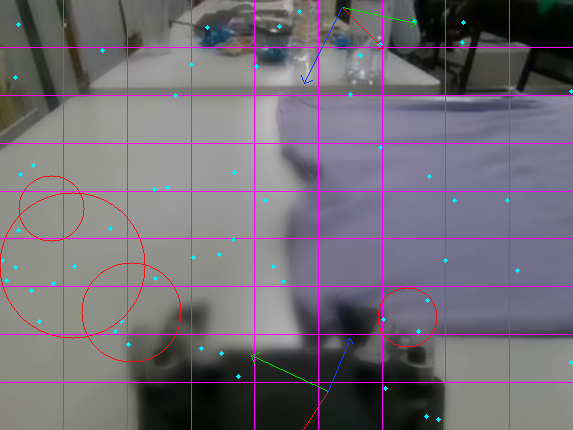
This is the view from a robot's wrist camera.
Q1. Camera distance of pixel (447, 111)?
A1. around 0.54 metres

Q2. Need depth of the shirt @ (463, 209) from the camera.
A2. around 0.33 metres

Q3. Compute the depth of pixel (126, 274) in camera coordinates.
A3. around 0.25 metres

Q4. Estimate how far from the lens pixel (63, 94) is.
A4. around 1.86 metres

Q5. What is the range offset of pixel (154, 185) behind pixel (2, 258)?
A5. around 0.10 metres

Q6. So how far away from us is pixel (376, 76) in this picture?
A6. around 0.68 metres

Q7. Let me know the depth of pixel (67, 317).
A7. around 0.21 metres

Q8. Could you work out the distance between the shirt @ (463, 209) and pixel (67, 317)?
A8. around 0.31 metres

